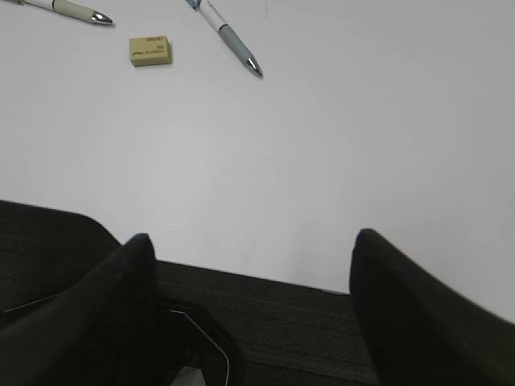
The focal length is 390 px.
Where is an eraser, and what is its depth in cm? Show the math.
Pixel: (153, 50)
Edge pixels: (130, 52), (170, 49)
Size in pixels = √((170 - 130)² + (52 - 49)²) = 40 px
Actual size ≈ 3.3 cm
Distance = focal length · actual size / size in pixels = 390 · 3.3 / 40 = 32.2 cm
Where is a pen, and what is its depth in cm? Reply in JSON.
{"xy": [236, 43], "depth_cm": 33.6}
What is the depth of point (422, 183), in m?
0.312
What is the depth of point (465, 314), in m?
0.076
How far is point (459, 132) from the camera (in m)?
0.322
